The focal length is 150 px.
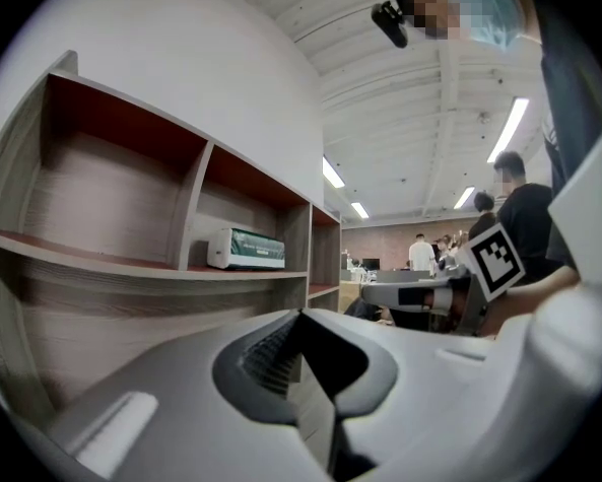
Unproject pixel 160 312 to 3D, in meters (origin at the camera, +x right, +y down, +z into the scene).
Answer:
(-0.267, 0.140, 0.215)

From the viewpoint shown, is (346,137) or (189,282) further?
(346,137)

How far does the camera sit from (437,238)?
13.002 feet

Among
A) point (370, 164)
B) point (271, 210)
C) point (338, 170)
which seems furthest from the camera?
point (338, 170)

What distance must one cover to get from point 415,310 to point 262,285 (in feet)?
1.265

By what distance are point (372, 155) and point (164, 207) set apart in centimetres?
282.6

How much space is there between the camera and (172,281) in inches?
9.36

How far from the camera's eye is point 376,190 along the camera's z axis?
3.289m

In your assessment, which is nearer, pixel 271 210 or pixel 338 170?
pixel 271 210

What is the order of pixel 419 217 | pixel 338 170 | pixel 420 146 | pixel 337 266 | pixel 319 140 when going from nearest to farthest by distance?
pixel 337 266 → pixel 319 140 → pixel 420 146 → pixel 338 170 → pixel 419 217

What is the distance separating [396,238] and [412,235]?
0.549m

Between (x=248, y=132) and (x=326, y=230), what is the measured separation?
495mm

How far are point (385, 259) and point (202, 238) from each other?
17.262ft

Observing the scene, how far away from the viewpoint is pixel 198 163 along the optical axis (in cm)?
19.4

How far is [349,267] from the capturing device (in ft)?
9.444

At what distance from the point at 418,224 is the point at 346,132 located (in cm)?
414.2

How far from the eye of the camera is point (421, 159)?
2.090m

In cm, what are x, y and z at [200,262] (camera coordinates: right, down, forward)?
(-22.1, 4.9, 29.9)

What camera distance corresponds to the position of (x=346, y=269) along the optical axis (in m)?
2.550

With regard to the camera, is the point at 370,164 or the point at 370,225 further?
the point at 370,225

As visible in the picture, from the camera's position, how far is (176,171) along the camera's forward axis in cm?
25.2

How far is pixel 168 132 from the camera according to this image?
0.157 meters

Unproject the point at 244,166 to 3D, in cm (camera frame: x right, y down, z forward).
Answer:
(-11.2, -14.7, 27.3)
